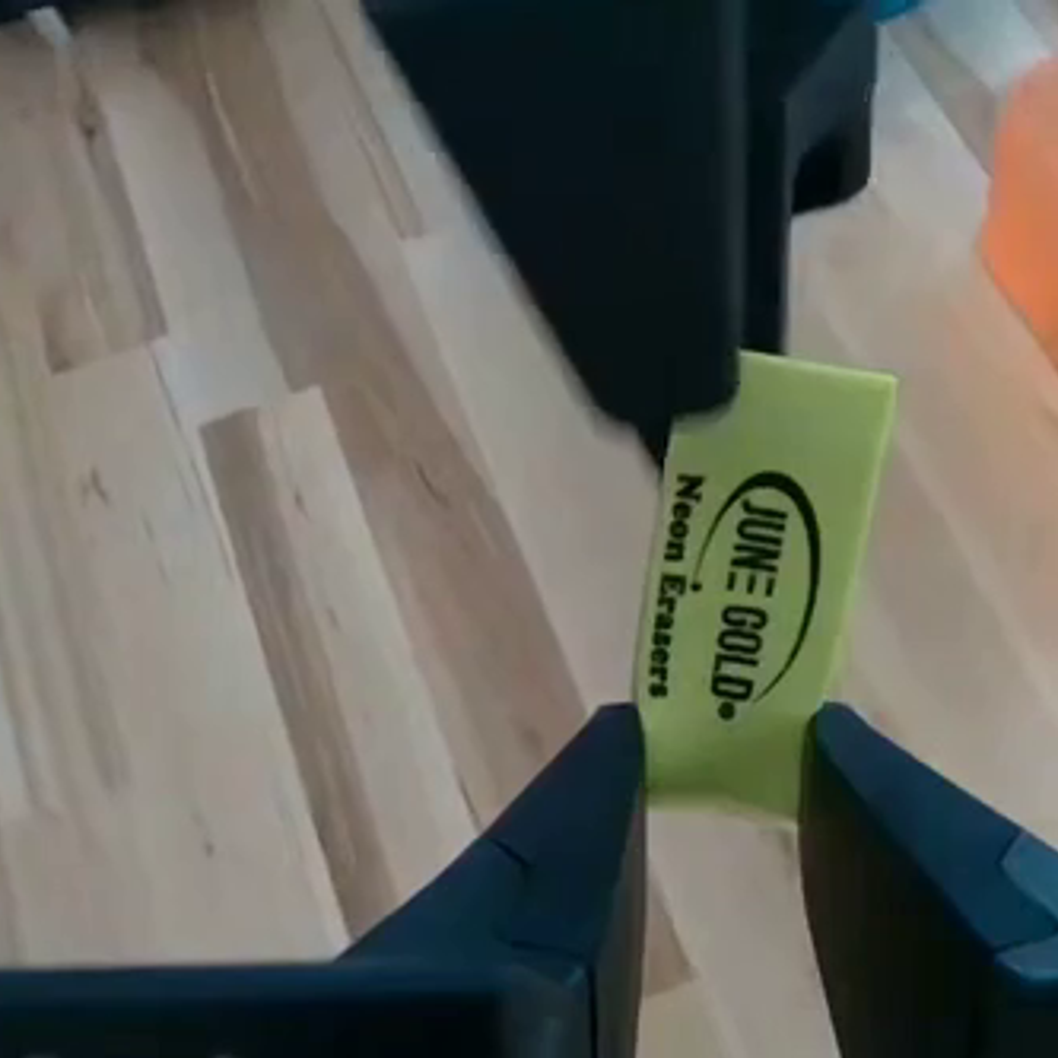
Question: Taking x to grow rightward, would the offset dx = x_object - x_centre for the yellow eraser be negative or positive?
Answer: positive

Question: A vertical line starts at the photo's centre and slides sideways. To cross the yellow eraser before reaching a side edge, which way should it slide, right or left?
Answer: right

